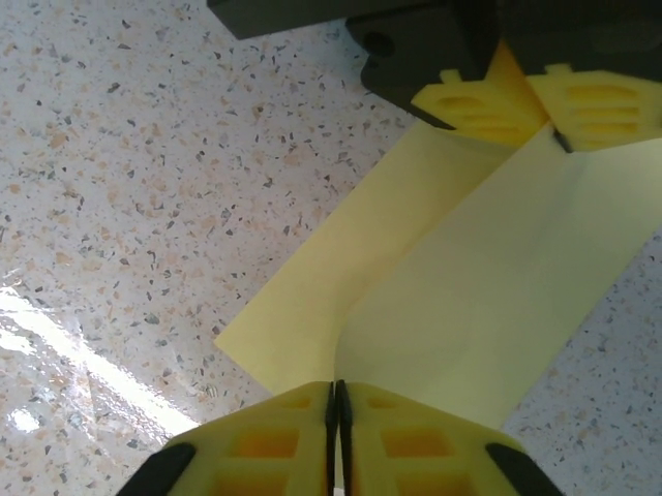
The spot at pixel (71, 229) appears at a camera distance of 12.8 centimetres.
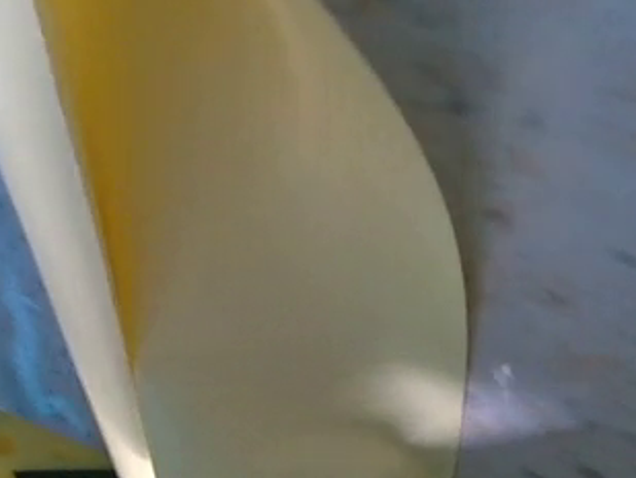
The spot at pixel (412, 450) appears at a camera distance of 9.2 centimetres.
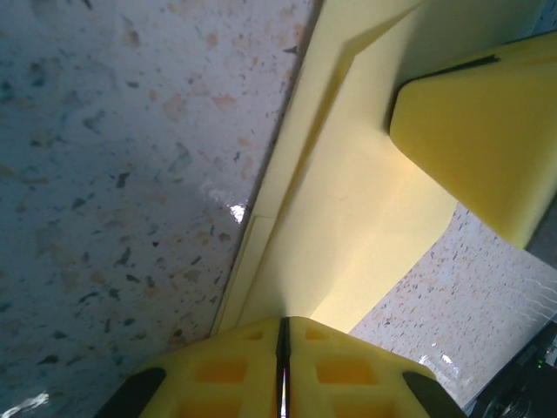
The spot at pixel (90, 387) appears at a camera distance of 6.5 centimetres.
